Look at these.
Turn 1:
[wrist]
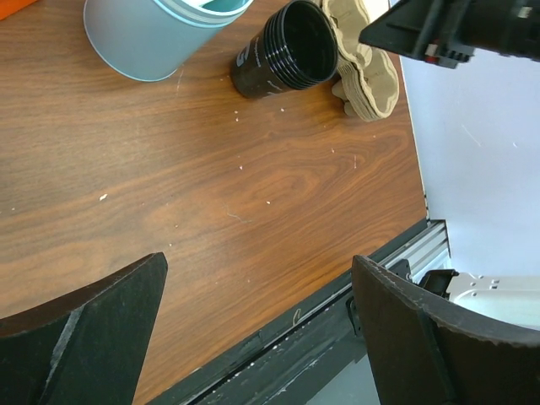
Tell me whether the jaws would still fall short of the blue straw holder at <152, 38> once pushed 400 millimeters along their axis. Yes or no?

no

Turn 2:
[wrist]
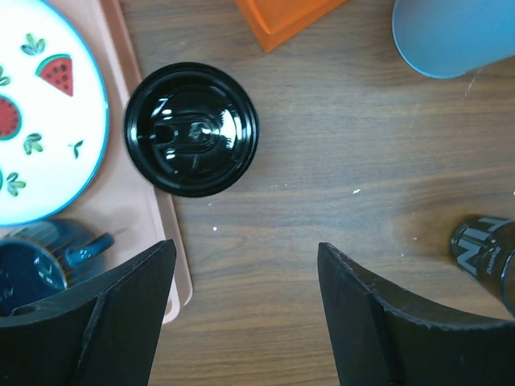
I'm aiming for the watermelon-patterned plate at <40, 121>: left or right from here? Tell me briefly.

Looks like left.

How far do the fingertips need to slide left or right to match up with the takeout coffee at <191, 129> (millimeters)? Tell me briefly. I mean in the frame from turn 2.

Roughly 43 millimeters left for the takeout coffee at <191, 129>.

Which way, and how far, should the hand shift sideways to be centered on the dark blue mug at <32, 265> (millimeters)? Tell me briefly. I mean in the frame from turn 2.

Maybe 182 millimeters left.

